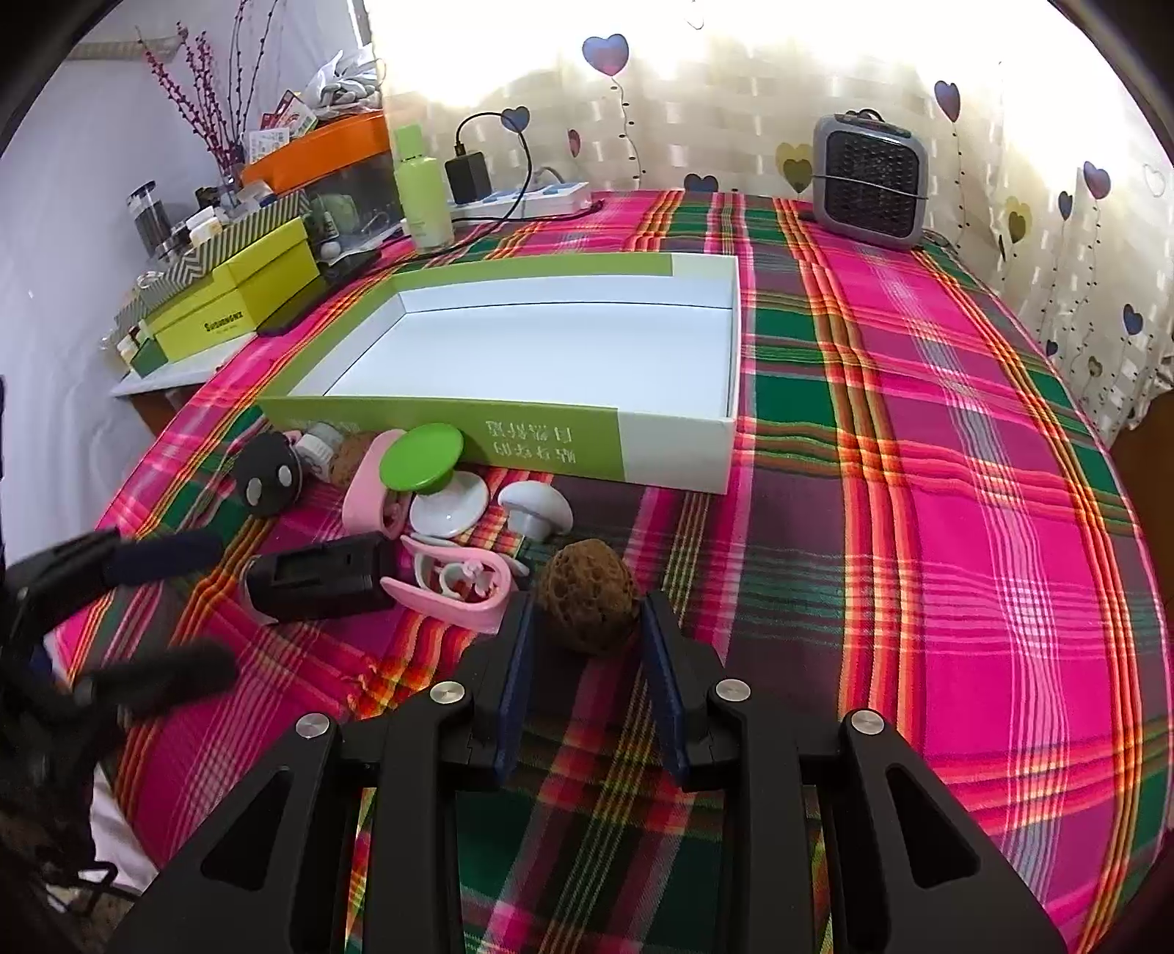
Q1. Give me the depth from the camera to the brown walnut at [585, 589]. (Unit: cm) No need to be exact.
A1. It's roughly 12 centimeters from the lens.

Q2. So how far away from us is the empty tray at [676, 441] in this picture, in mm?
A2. The empty tray at [676, 441] sits about 144 millimeters away.

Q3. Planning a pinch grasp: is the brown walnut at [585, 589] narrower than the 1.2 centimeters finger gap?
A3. No

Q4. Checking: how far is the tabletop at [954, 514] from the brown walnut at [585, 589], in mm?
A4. It's about 147 millimeters.

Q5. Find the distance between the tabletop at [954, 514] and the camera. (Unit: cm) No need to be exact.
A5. Around 13 centimeters.

